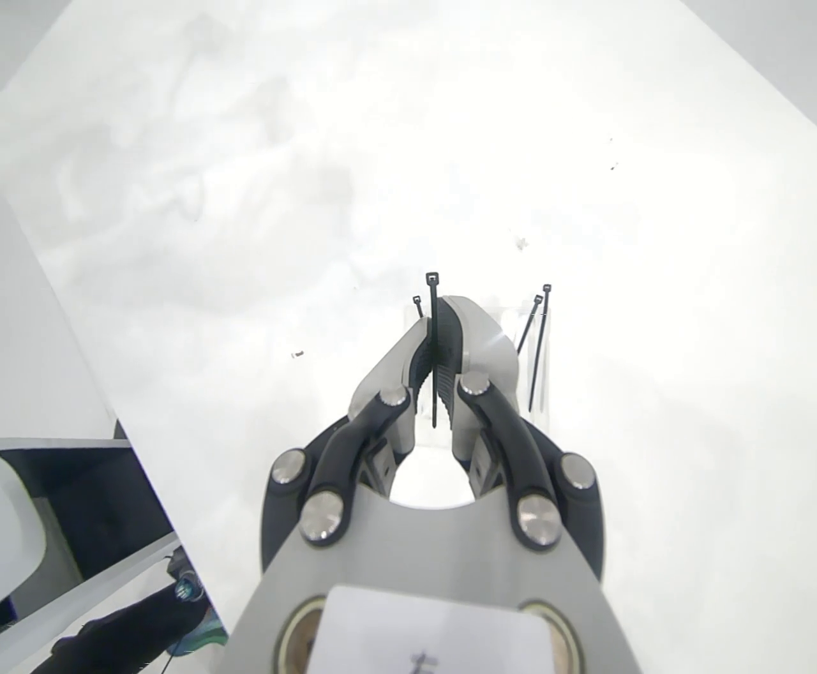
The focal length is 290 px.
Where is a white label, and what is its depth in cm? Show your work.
Position in the image: (370, 630)
Opposite edges: (318, 629), (548, 629)
Apparent span = 548 - 318 = 230 px
Physical span ≈ 3.6 cm
Distance = focal length · physical span / apparent span = 290 · 3.6 / 230 = 4.5 cm
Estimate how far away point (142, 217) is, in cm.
28.2
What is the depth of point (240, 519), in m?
0.253
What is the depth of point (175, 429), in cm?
26.9
